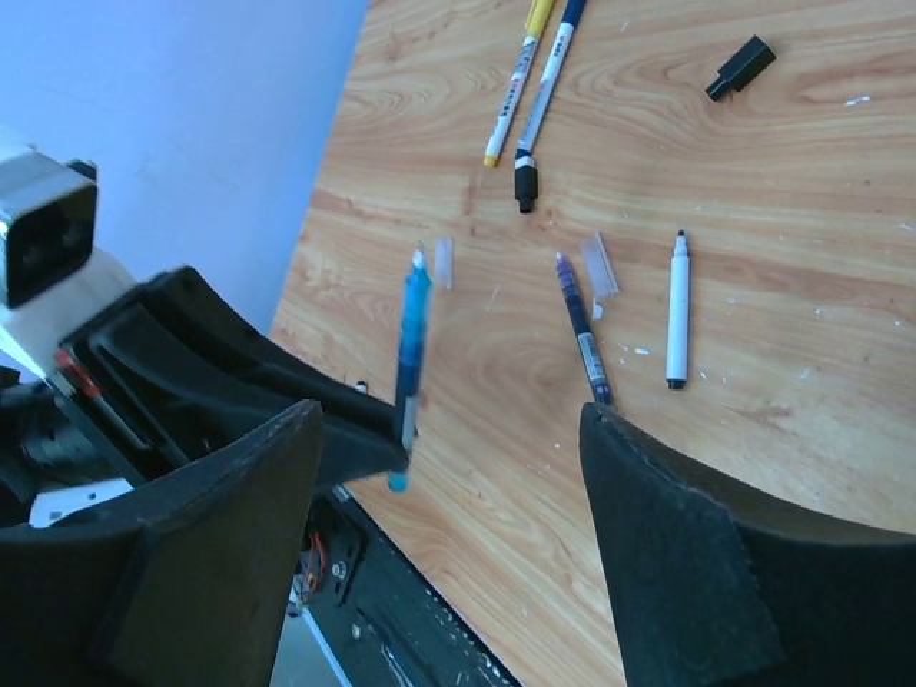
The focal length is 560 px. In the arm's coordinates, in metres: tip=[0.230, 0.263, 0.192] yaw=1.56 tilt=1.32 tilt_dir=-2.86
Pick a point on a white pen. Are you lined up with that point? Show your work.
White pen: pixel (679, 307)
Where the gripper would land if lowered vertically: (724, 462)
Offset right in the image ~ -0.008 m
Offset up in the image ~ 0.080 m
Image right, in the arm's axes = (cos(yaw), sin(yaw)) = (cos(1.56), sin(1.56)) = (0.011, 1.000)
Image up, in the arm's axes = (-sin(yaw), cos(yaw)) = (-1.000, 0.011)
Move = offset right * image right + offset up * image up = -0.008 * (0.011, 1.000) + 0.080 * (-1.000, 0.011) = (-0.080, -0.007) m
Goal = tip + move = (0.230, 0.263) + (-0.080, -0.007) = (0.150, 0.256) m
Length of the move = sqrt((-0.080)**2 + (-0.007)**2) = 0.080 m
Lined up (within 0.02 m)? 0.080 >= 0.02, so no
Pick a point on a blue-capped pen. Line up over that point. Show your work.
Blue-capped pen: pixel (411, 365)
Where the gripper would land if lowered vertically: (724, 462)
Offset right in the image ~ -0.041 m
Offset up in the image ~ 0.027 m
Image right, in the arm's axes = (cos(yaw), sin(yaw)) = (cos(1.56), sin(1.56)) = (0.011, 1.000)
Image up, in the arm's axes = (-sin(yaw), cos(yaw)) = (-1.000, 0.011)
Move = offset right * image right + offset up * image up = -0.041 * (0.011, 1.000) + 0.027 * (-1.000, 0.011) = (-0.027, -0.041) m
Goal = tip + move = (0.230, 0.263) + (-0.027, -0.041) = (0.203, 0.222) m
Length of the move = sqrt((-0.027)**2 + (-0.041)**2) = 0.049 m
Lined up already (within 0.02 m)? 0.049 >= 0.02, so no
